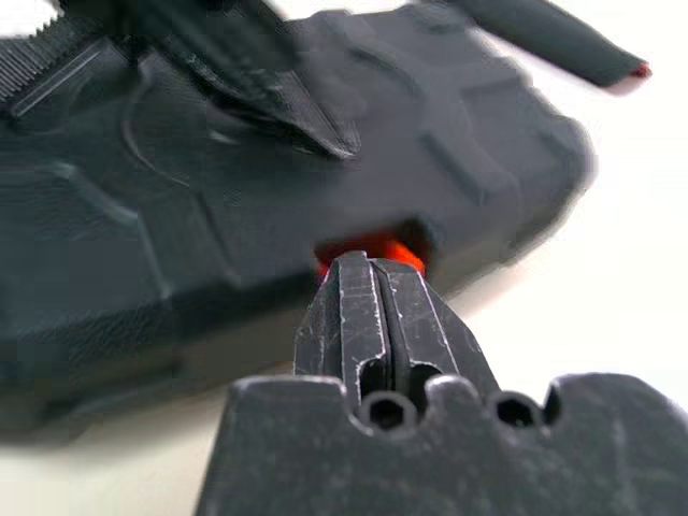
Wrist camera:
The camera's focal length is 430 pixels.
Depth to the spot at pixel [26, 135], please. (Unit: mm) The depth is 121 millimetres.
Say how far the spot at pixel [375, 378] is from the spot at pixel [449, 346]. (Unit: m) Approximately 0.012 metres.
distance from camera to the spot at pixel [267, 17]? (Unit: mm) Depth: 117 millimetres.
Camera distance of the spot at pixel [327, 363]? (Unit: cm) Maybe 6.3 centimetres.
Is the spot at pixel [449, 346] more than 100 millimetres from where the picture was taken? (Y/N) N
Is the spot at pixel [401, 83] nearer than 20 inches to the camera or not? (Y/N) Y
